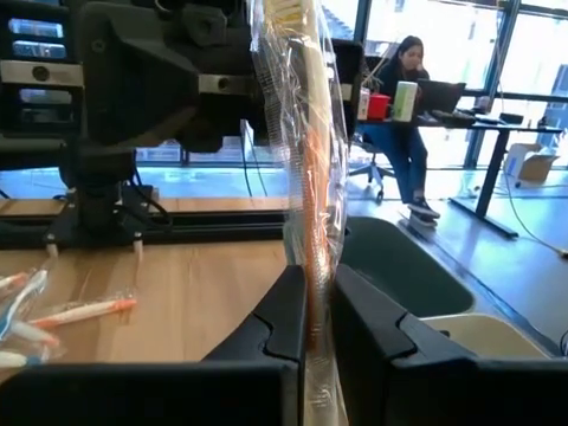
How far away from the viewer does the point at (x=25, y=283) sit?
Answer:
~41.0 centimetres
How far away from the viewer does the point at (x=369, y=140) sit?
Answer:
~309.4 centimetres
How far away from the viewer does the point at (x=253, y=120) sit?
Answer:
~20.5 centimetres
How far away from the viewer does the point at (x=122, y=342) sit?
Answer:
~36.6 centimetres
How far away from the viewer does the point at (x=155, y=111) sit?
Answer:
~14.5 centimetres
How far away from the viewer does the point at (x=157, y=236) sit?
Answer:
~54.3 centimetres
